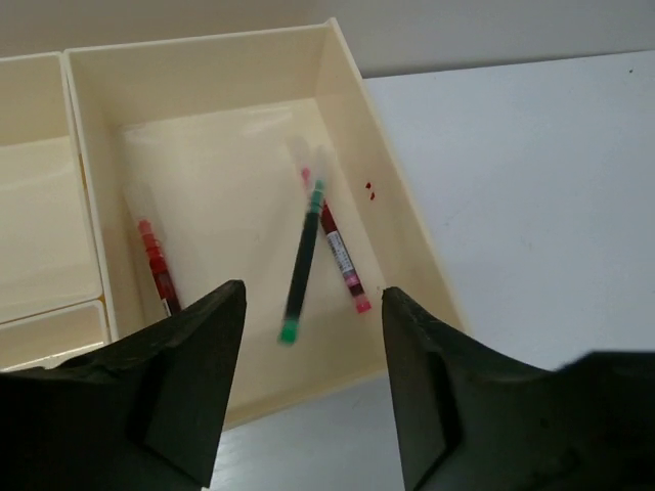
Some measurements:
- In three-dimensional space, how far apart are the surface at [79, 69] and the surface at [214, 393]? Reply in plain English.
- It comes to 22.1 cm.
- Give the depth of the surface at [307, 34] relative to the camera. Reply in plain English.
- Estimated at 26.7 cm.
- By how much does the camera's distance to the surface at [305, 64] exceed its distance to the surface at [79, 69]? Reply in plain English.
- The gap is 5.9 cm.
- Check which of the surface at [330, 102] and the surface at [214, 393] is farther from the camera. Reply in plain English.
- That's the surface at [330, 102].
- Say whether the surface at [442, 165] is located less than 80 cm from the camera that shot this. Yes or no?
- Yes
